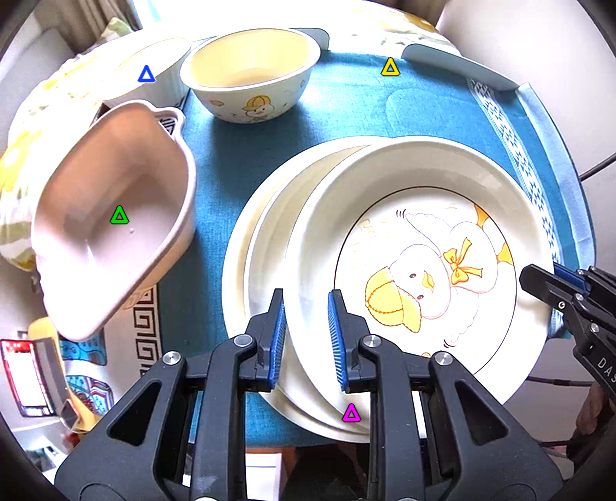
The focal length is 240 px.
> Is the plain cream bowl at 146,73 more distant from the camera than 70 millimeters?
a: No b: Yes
b
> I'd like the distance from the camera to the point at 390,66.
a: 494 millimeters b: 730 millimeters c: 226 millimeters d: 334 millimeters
c
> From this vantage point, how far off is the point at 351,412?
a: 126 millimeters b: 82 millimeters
b
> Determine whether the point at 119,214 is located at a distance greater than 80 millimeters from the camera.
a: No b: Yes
b
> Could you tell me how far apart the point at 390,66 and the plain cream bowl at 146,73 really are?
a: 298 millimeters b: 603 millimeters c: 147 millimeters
a
